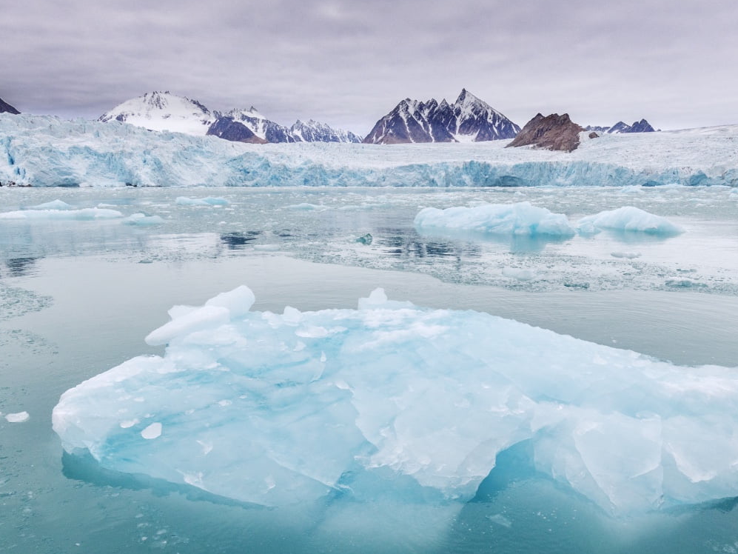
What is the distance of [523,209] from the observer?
1301cm

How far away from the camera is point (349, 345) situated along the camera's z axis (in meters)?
3.54

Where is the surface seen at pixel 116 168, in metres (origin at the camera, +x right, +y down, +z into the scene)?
(-18.56, -8.00, 41.77)

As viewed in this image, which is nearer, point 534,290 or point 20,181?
point 534,290

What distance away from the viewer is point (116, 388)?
3.06 metres

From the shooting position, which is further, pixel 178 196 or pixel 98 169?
pixel 98 169

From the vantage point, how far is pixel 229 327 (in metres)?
3.80

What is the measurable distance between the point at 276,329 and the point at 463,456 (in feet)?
5.78

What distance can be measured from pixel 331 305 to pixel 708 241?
9035 mm

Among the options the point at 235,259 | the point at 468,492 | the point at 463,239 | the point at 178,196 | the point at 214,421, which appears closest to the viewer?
the point at 468,492

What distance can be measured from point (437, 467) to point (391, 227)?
1218 cm

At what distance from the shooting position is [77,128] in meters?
43.5

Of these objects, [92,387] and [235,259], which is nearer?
[92,387]

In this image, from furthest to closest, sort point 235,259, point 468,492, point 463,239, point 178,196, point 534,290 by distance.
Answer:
point 178,196, point 463,239, point 235,259, point 534,290, point 468,492

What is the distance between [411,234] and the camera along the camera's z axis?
1277 cm

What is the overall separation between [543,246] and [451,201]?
1619cm

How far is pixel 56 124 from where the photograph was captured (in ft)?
141

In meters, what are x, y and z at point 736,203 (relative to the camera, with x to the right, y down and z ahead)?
(16.37, -3.28, 22.90)

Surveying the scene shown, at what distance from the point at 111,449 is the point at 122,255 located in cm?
742

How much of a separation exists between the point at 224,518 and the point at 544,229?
11.2m

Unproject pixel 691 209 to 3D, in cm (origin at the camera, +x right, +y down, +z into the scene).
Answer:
(1220, -253, 1953)

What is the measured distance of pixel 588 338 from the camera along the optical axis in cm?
436

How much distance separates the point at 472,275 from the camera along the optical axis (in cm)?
745
